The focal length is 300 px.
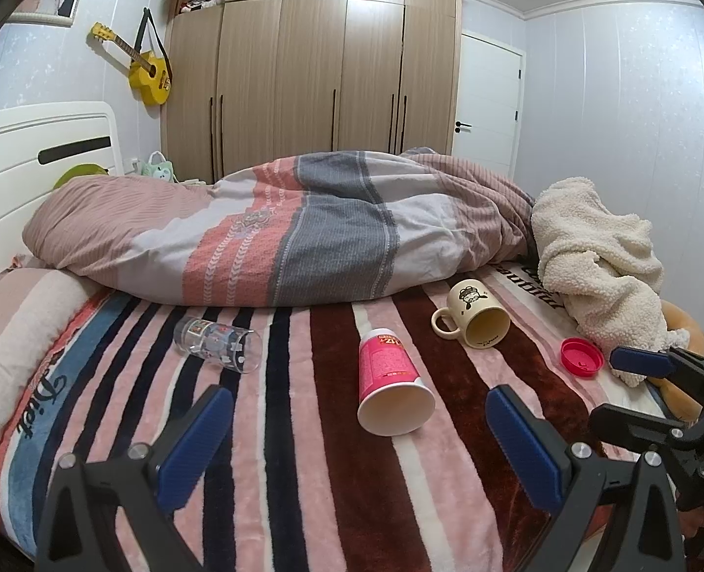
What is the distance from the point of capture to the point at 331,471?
0.869 feet

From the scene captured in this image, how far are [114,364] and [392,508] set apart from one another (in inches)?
17.71

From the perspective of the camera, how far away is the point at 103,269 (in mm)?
451

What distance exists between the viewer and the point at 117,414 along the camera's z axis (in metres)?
0.28

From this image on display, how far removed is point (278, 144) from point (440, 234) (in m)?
1.71

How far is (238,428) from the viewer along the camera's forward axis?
11.98 inches

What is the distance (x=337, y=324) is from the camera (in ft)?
1.60

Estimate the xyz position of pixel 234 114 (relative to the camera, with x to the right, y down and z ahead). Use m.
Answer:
(-0.797, -1.162, 1.687)

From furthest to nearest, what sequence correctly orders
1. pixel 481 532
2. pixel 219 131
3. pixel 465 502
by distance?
pixel 219 131, pixel 465 502, pixel 481 532

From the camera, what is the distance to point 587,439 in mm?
263

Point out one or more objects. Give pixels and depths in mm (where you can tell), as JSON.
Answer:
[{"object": "wardrobe", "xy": [312, 65], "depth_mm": 1611}, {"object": "clear glass", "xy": [219, 345]}, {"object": "yellow guitar", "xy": [141, 65]}, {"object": "pink paper cup", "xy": [391, 384], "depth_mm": 279}, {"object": "bunched duvet", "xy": [288, 227], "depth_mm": 553}, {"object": "cream mug", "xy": [472, 315], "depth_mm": 418}]

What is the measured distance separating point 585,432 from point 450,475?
0.674 ft

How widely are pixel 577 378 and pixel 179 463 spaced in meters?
0.50

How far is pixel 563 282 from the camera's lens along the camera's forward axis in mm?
451

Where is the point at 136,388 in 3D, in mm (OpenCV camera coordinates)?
(-311, 142, 332)

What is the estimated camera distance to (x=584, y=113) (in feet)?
5.08

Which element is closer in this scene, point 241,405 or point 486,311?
point 241,405

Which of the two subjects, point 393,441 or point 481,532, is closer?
point 481,532
